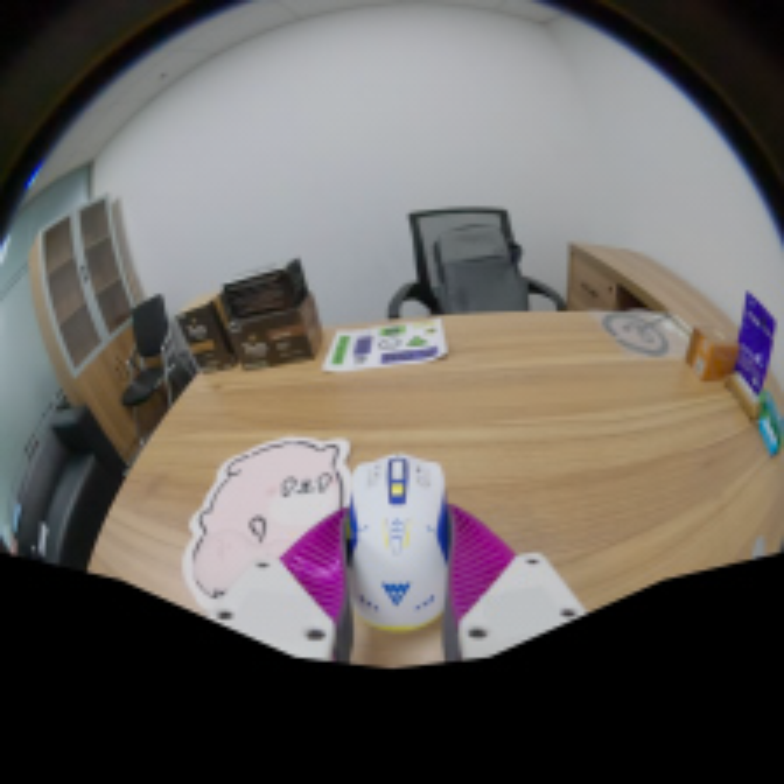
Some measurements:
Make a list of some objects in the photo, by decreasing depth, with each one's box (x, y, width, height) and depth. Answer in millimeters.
black office chair: [122, 294, 74, 154]; 1479 mm
black office chair: [388, 206, 179, 112]; 1020 mm
white sticker sheet: [322, 318, 126, 53]; 518 mm
brown cardboard box: [228, 294, 94, 77]; 498 mm
brown cardboard box: [175, 294, 63, 77]; 497 mm
pink pig mouse pad: [182, 438, 168, 171]; 297 mm

